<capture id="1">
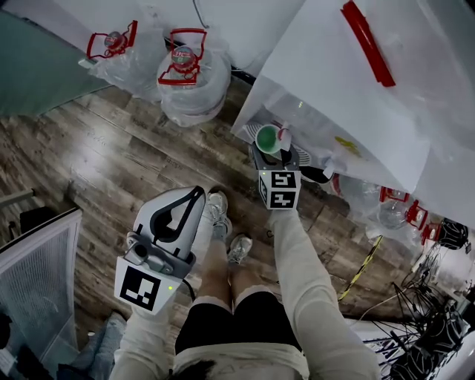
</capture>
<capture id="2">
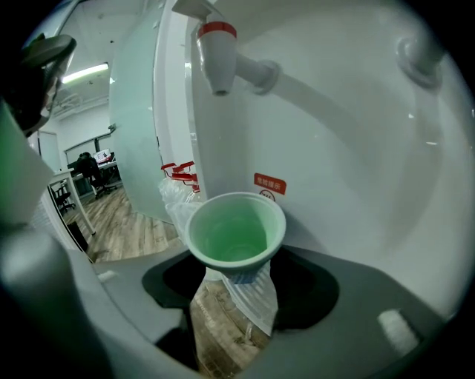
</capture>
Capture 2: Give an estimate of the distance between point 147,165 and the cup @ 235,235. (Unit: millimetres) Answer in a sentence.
Going straight from point 147,165 to the cup @ 235,235 covers 984 millimeters.

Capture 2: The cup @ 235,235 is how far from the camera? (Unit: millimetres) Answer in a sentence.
The z-distance from the camera to the cup @ 235,235 is 105 millimeters.

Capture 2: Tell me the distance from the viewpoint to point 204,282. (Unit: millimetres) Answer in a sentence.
The distance from the camera to point 204,282 is 462 millimeters.

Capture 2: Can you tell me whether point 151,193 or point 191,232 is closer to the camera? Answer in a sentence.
In the comparison between point 151,193 and point 191,232, the closer to the camera is point 191,232.

